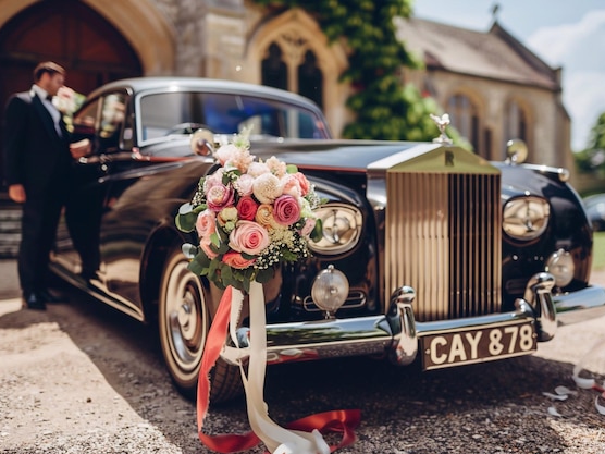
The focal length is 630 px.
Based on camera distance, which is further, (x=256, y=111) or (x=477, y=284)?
(x=256, y=111)

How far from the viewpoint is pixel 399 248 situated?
9.03 ft

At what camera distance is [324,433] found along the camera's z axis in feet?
8.30

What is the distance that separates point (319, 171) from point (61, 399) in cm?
159

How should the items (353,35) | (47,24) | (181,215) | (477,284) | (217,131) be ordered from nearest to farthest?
(181,215), (477,284), (217,131), (47,24), (353,35)

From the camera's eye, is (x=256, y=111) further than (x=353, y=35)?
No

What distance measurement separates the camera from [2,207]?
31.8 ft

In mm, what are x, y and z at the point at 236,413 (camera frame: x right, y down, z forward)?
(-288, 814, 2746)

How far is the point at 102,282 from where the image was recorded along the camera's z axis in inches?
148

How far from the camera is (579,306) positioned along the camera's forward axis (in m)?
3.03

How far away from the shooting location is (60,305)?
16.3ft

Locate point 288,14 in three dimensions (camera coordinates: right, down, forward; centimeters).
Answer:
(-26, -412, 1217)

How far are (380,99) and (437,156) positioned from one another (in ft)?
33.0

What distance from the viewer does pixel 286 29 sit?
40.7 ft

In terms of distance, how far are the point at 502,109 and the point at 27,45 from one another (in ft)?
56.6

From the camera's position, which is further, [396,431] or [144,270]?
[144,270]

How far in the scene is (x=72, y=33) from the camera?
34.5ft

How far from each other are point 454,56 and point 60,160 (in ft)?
65.1

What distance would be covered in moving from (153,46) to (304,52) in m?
3.23

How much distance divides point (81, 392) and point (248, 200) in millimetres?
1453

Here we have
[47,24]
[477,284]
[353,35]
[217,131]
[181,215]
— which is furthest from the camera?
[353,35]

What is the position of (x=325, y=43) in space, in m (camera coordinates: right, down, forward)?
(0.47, -3.71, 12.64)

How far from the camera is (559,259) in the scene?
3130 millimetres
